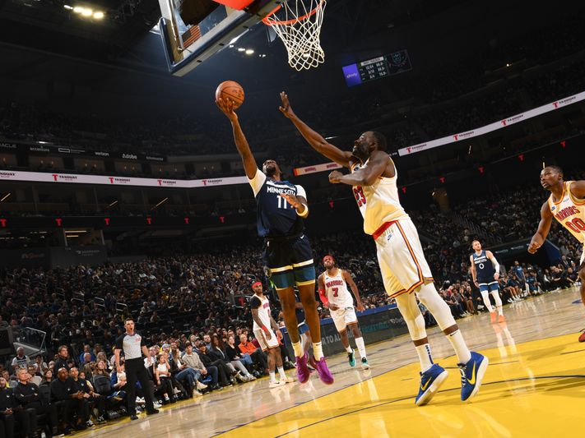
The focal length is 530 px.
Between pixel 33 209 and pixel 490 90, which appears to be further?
pixel 490 90

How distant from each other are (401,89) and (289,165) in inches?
444

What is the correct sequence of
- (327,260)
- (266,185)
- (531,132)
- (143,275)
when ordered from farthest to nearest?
(531,132) > (143,275) > (327,260) > (266,185)

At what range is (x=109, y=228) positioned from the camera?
3100 cm

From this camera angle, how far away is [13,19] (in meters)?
25.4

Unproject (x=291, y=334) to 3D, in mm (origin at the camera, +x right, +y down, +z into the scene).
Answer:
(-10, 1307, 5977)

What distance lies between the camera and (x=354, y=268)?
3114cm

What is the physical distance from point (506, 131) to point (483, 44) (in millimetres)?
6818

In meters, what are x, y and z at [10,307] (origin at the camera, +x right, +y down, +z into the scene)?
(-9.93, 3.13, 18.46)

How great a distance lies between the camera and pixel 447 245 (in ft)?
104

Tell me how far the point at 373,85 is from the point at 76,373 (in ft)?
116

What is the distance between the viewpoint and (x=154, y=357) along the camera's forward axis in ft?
41.7

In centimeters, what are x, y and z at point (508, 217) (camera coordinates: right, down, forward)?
(1342, -10, 3278)

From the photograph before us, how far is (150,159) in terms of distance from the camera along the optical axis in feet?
108

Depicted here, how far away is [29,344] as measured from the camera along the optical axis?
1594 centimetres

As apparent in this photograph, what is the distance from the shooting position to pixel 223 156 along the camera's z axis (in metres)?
36.8

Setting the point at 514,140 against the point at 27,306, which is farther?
the point at 514,140

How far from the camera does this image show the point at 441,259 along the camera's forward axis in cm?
2947

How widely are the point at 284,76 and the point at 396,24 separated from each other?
9169 mm

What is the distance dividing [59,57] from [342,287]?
81.2 feet

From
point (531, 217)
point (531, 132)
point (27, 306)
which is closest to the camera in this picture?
point (27, 306)

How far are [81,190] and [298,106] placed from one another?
17437 millimetres

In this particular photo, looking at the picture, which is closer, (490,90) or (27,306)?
(27,306)
